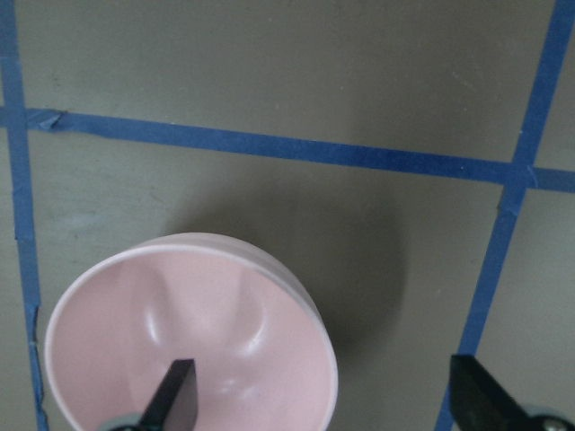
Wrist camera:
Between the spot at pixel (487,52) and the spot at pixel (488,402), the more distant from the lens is the spot at pixel (487,52).
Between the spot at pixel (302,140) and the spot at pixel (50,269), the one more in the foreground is the spot at pixel (302,140).
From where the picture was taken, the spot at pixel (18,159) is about 20.0 centimeters away.
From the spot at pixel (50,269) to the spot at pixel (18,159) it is 5.9 centimeters.
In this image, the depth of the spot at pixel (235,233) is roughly 20.7 centimeters.
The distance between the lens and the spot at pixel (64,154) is 19.8 centimeters.
